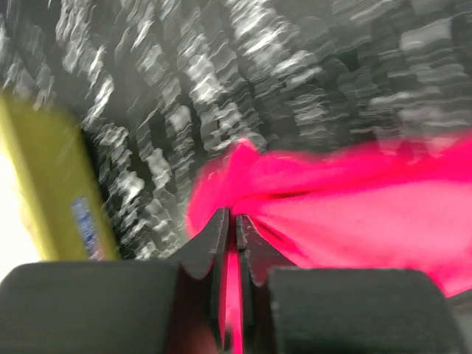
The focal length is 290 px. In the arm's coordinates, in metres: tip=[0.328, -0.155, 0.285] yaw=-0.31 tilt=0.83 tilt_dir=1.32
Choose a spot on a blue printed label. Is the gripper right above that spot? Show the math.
Blue printed label: at (81, 210)
Where the gripper would land: (247, 185)
Error right in the picture ≈ -0.204 m
Error up in the picture ≈ -0.029 m
Picture right, in the arm's axes = (cos(yaw), sin(yaw)) = (cos(-0.31), sin(-0.31)) = (0.952, -0.305)
Picture up, in the arm's axes = (-sin(yaw), cos(yaw)) = (0.305, 0.952)
Move = error right × picture right + error up × picture up = -0.204 × (0.952, -0.305) + (-0.029) × (0.305, 0.952) = (-0.203, 0.035) m
Target = tip + move = (0.328, -0.155) + (-0.203, 0.035) = (0.125, -0.120) m
Length of the move = √((-0.203)² + 0.035²) = 0.206 m
Lined up (within 0.02 m)? 0.206 ≥ 0.02, so no
